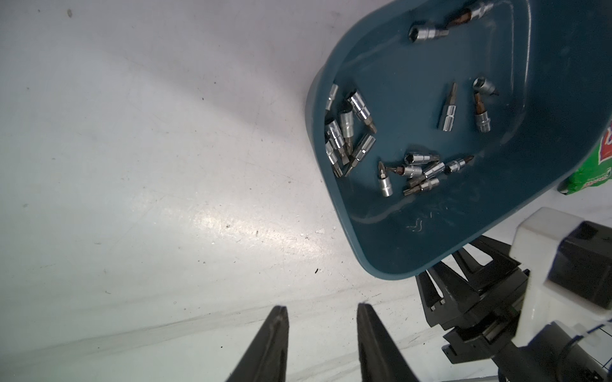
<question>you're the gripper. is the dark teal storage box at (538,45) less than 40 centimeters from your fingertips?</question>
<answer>Yes</answer>
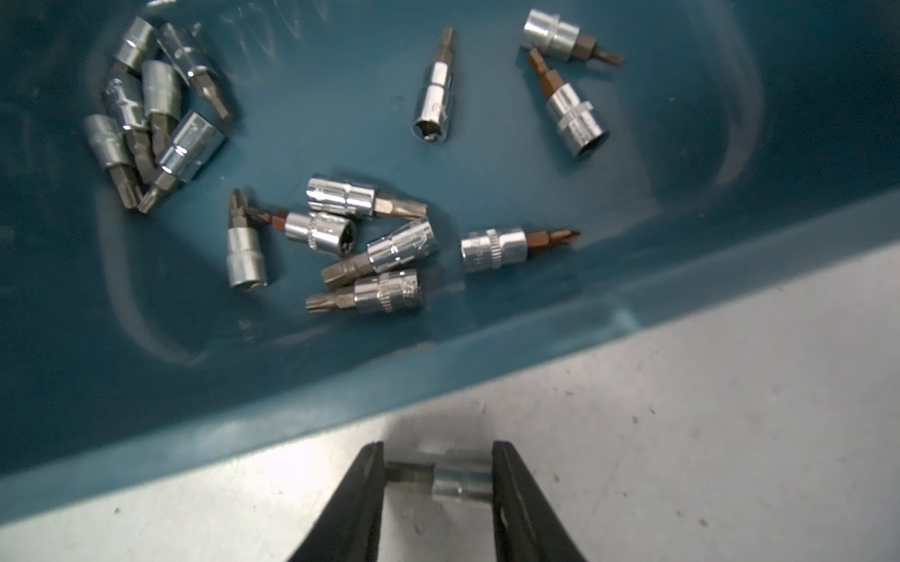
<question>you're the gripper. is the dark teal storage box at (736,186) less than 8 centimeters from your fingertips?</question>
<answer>No</answer>
